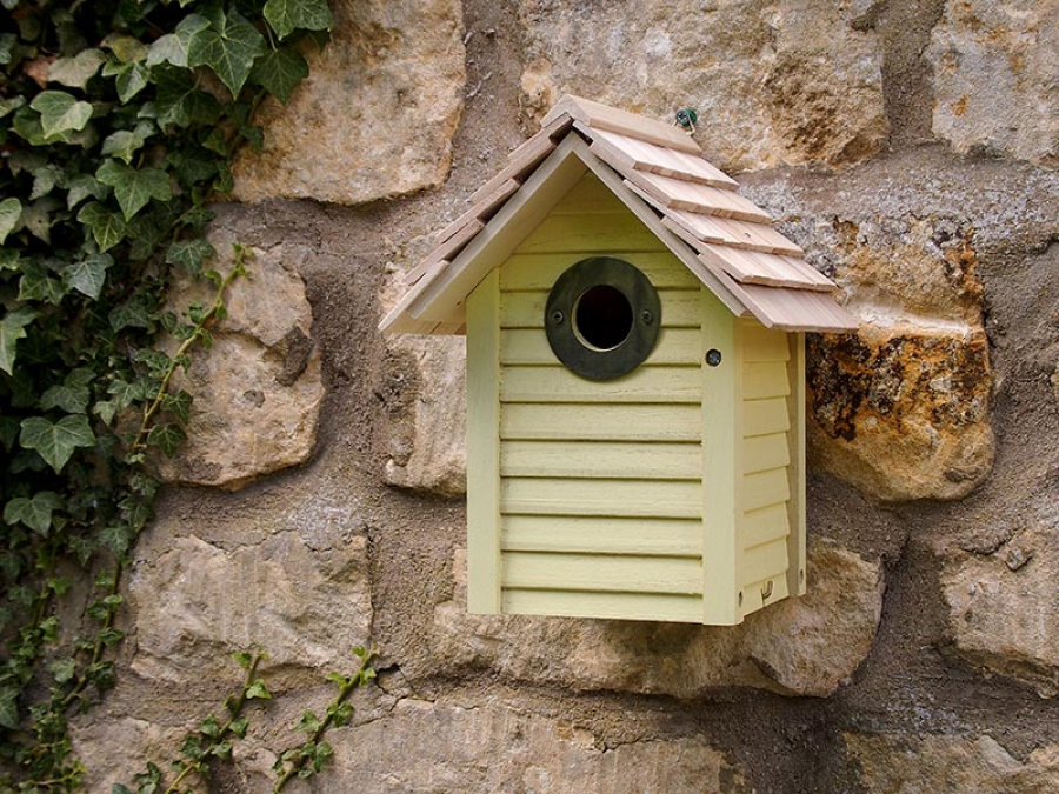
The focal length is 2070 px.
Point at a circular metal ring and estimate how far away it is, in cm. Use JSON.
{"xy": [603, 318], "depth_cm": 103.3}
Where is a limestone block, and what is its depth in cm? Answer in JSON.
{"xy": [680, 651], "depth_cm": 109.2}
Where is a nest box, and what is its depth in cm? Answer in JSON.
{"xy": [627, 379], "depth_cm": 96.2}
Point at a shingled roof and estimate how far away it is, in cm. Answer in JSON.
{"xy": [651, 195], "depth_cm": 92.4}
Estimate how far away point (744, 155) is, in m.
1.074
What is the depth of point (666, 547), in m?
0.956
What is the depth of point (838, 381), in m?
1.046
